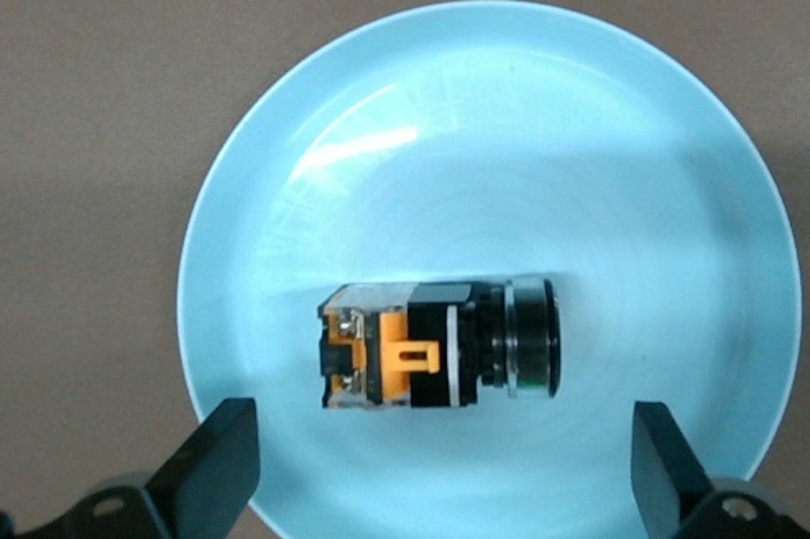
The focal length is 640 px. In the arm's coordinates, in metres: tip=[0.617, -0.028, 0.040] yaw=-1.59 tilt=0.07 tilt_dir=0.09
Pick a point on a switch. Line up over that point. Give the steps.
Switch: at (431, 350)
Spot straight below the gripper: (455, 382)
Offset right in the image ≈ -0.004 m
Offset up in the image ≈ 0.021 m
Image right, in the arm's axes = (cos(yaw), sin(yaw)) = (cos(-1.59), sin(-1.59)) = (-0.019, -1.000)
Image up, in the arm's axes = (-sin(yaw), cos(yaw)) = (1.000, -0.019)
Move = offset right · image right + offset up · image up = -0.004 · (-0.019, -1.000) + 0.021 · (1.000, -0.019) = (0.021, 0.004) m
Target = tip + move = (0.617, -0.028) + (0.021, 0.004) = (0.638, -0.024) m
Distance to move = √(0.021² + 0.004²) = 0.021 m
Lined up before the move (within 0.02 m)? 0.021 ≥ 0.02, so no
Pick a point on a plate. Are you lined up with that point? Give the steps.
Plate: at (497, 158)
Spot straight below the gripper: (455, 382)
Offset right in the image ≈ 0.015 m
Offset up in the image ≈ 0.073 m
Image right, in the arm's axes = (cos(yaw), sin(yaw)) = (cos(-1.59), sin(-1.59)) = (-0.019, -1.000)
Image up, in the arm's axes = (-sin(yaw), cos(yaw)) = (1.000, -0.019)
Move = offset right · image right + offset up · image up = 0.015 · (-0.019, -1.000) + 0.073 · (1.000, -0.019) = (0.073, -0.016) m
Target = tip + move = (0.617, -0.028) + (0.073, -0.016) = (0.690, -0.044) m
Distance to move = √(0.073² + (-0.016)²) = 0.075 m
Lined up (within 0.02 m)? 0.075 ≥ 0.02, so no
